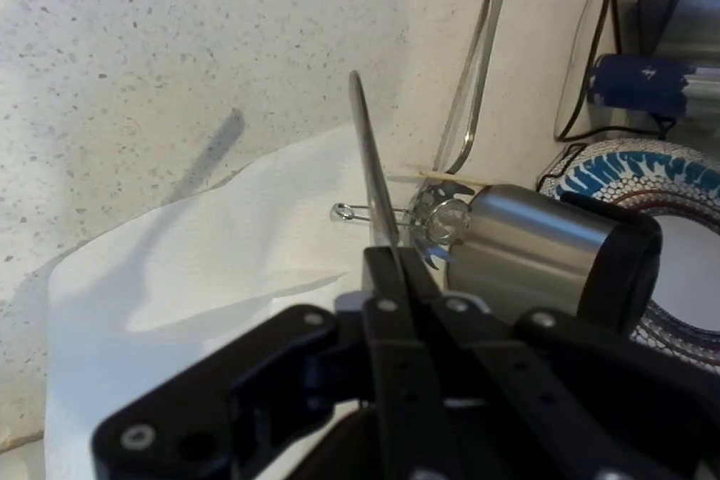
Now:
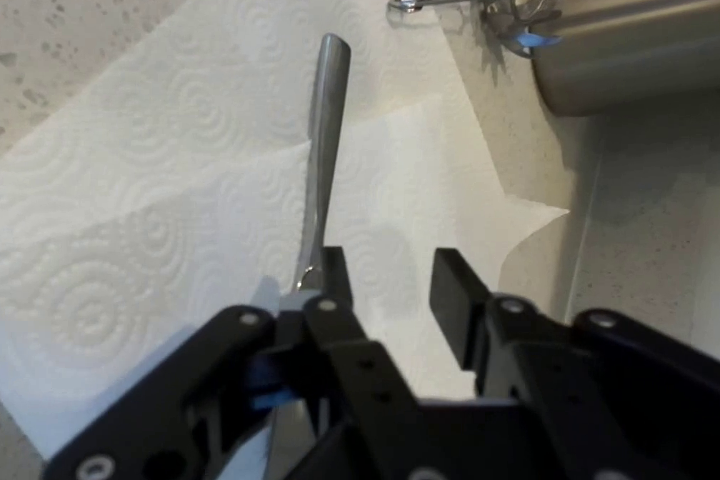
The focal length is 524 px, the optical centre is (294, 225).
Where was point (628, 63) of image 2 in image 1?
[508, 289]
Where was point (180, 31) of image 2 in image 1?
[184, 206]
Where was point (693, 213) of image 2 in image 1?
hidden
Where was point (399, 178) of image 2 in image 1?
hidden
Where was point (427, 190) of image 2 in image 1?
hidden
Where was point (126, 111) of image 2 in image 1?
[134, 245]
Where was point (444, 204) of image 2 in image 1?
hidden
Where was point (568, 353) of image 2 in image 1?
on the gripper
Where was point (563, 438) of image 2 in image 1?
on the gripper
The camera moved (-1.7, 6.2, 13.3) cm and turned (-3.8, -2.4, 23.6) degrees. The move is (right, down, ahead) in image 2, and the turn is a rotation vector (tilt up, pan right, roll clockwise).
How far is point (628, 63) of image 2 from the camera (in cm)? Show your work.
In image 1: (508, 289)
Lens distortion: small
With the camera's turn undone = (508, 289) rotated by (3.8, 2.4, -23.6) degrees = (534, 159)
Shift in y = 159 − 63 = 96 px
Pixels from centre = 159 − 225 = -66 px
Depth = (focal length × move down − pixels from centre × move ahead) / shift = (524 × 6.2 − (-66) × 13.3) / 96 = (3248.8 − (-877.8)) / 96 = 4126.6 / 96 = 43.0 cm
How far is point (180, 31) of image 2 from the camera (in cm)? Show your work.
In image 1: (184, 206)
Lens distortion: small
With the camera's turn undone = (184, 206) rotated by (3.8, 2.4, -23.6) degrees = (201, 213)
Shift in y = 213 − 31 = 182 px
Pixels from centre = 213 − 225 = -12 px
Depth = (focal length × move down − pixels from centre × move ahead) / shift = (524 × 6.2 − (-12) × 13.3) / 182 = (3248.8 − (-159.6)) / 182 = 3408.4 / 182 = 18.7 cm
